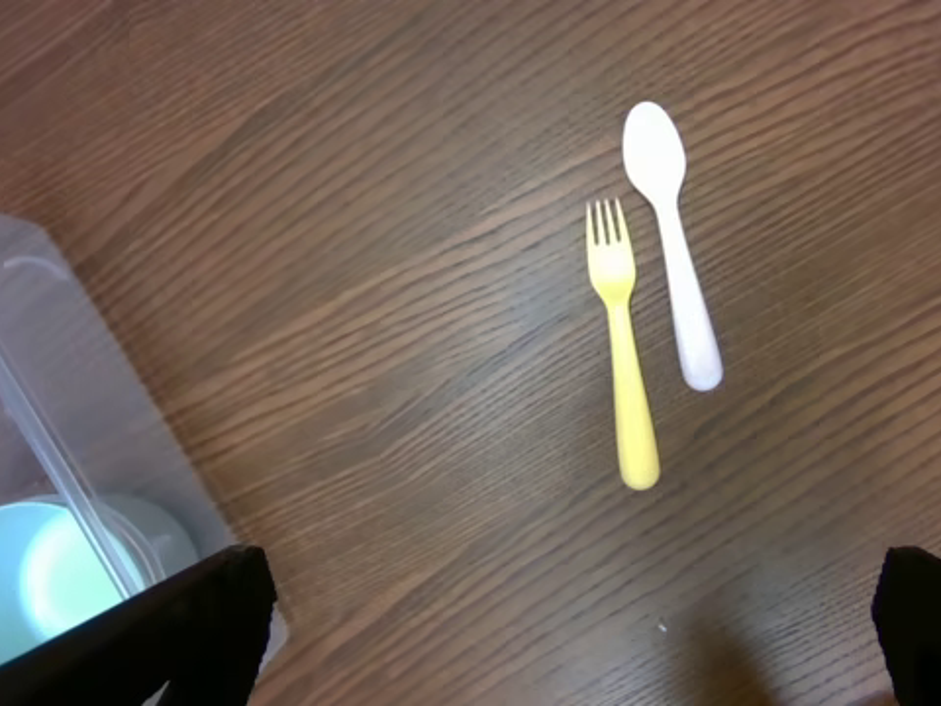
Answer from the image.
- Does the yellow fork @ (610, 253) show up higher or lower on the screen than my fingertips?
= higher
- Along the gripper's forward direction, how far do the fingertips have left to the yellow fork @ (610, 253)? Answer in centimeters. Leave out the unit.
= 27.4
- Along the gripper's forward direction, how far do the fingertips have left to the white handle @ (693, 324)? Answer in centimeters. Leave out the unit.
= 25.4
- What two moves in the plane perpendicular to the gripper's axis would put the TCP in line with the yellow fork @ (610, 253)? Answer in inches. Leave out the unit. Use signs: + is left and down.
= -1.0, 1.1
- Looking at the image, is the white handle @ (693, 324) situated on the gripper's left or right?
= right
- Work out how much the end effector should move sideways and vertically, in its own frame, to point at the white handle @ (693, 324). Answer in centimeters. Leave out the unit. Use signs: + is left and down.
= -7.0, 6.2
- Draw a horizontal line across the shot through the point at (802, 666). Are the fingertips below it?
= no
